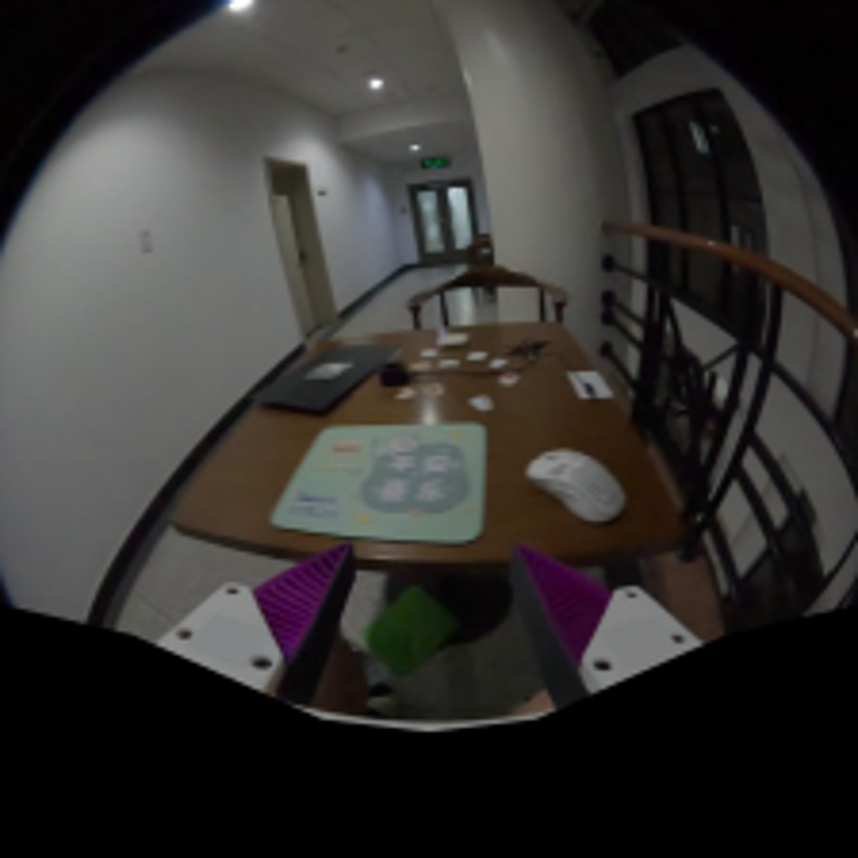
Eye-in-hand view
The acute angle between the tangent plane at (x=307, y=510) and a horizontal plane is 1°.
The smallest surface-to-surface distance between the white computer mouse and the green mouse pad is 2.0 inches.
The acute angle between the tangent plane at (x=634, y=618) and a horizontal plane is 29°.
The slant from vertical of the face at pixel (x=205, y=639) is 60°.
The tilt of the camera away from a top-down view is 56°.
